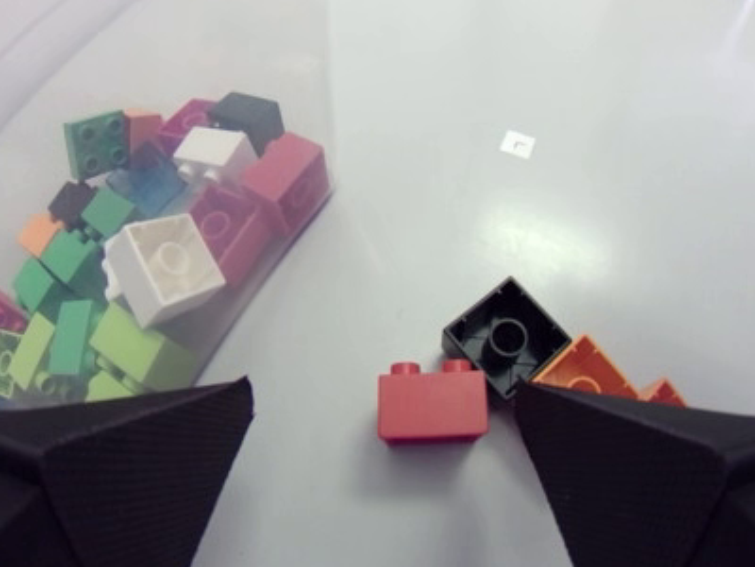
Across, is the small red brick at (431, 401) bigger than 0.05 m? (yes/no)
No

Roughly how long would you say the small red brick at (431, 401) is?
0.031 m

Camera distance of the black brick at (508, 331)?
0.137 m

Could you tell me how far apart the black brick at (508, 331) and the small red brick at (431, 401) really are?
0.038 m

What's the distance from my viewpoint to the small red brick at (431, 401)?
0.120 m

